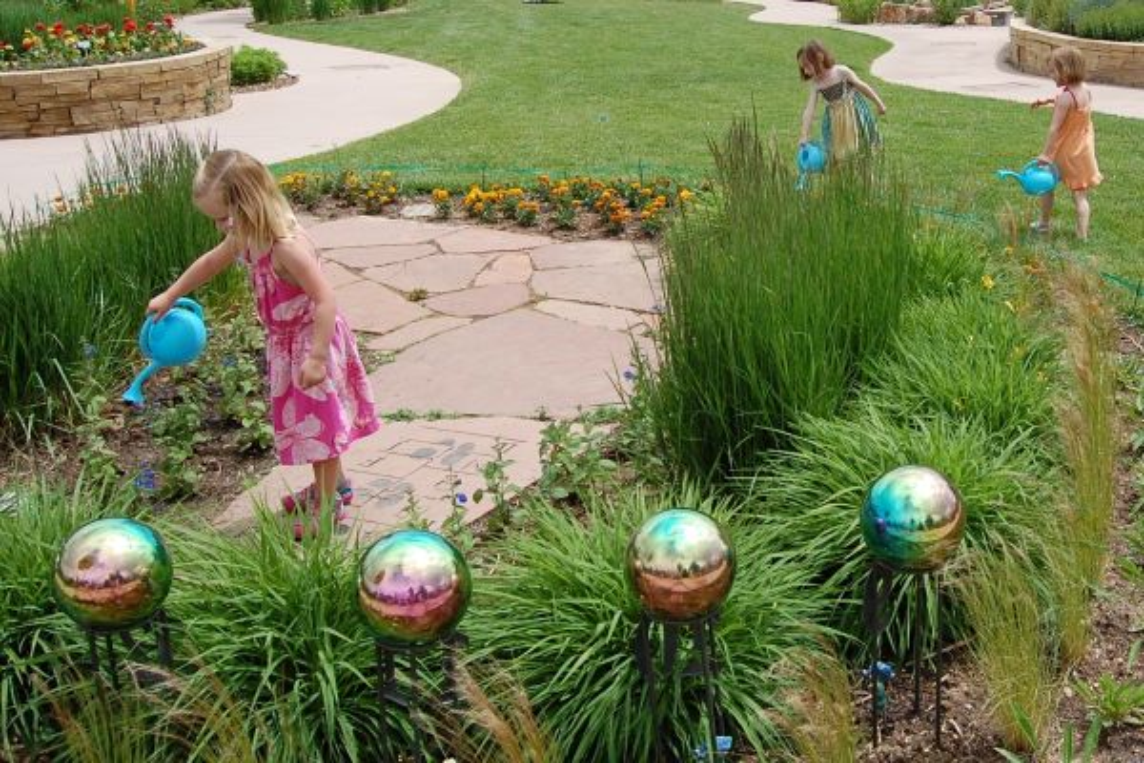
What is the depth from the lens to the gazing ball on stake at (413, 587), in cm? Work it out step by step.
Edges: (413, 529), (413, 645)
Actual span across the line of sight ≈ 20.5 cm
Apparent span = 645 - 529 = 116 px
Focal length ≈ 1320 px
Distance = focal length * actual span / apparent span = 1320 * 20.5 / 116 = 233.3 cm
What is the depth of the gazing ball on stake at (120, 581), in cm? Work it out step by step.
Edges: (53, 575), (172, 575)
Actual span across the line of sight ≈ 21.9 cm
Apparent span = 172 - 53 = 119 px
Distance = focal length * actual span / apparent span = 1320 * 21.9 / 119 = 242.9 cm
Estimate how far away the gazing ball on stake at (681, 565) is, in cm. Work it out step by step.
Edges: (681, 508), (681, 621)
Actual span across the line of sight ≈ 19.9 cm
Apparent span = 621 - 508 = 113 px
Distance = focal length * actual span / apparent span = 1320 * 19.9 / 113 = 232.5 cm
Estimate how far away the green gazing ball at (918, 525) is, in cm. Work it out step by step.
Edges: (912, 465), (912, 571)
Actual span across the line of sight ≈ 20.2 cm
Apparent span = 571 - 465 = 106 px
Distance = focal length * actual span / apparent span = 1320 * 20.2 / 106 = 251.5 cm
